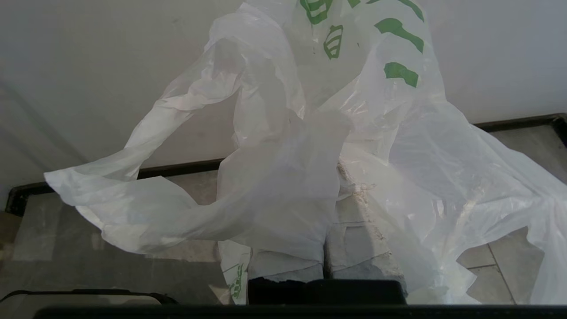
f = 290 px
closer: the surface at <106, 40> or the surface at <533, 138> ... the surface at <106, 40>
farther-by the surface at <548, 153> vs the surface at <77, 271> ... 10.9 cm
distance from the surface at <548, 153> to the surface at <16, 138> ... 134.2 cm
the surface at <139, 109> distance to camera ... 57.7 cm
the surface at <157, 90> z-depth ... 54.2 cm
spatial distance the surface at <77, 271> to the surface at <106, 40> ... 58.9 cm
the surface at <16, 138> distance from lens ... 60.0 cm
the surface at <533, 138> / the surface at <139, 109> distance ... 106.5 cm
